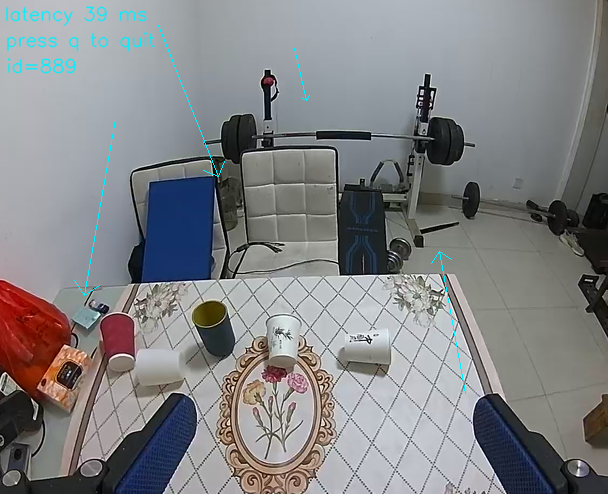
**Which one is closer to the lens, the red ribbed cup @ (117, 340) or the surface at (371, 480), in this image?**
The surface at (371, 480)

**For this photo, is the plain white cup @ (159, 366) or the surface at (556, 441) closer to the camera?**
The plain white cup @ (159, 366)

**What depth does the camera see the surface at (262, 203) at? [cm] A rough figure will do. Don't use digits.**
One hundred forty-two centimetres

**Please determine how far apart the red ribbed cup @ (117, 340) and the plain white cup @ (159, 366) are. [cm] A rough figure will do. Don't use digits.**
Thirteen centimetres

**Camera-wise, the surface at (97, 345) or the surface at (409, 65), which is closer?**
The surface at (97, 345)

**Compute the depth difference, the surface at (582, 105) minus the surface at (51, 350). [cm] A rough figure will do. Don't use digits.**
One hundred thirty centimetres

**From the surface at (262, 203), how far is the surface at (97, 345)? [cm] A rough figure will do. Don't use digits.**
Ninety centimetres

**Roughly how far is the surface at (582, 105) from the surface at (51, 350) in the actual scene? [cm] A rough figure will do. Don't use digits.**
Three hundred fifty-one centimetres

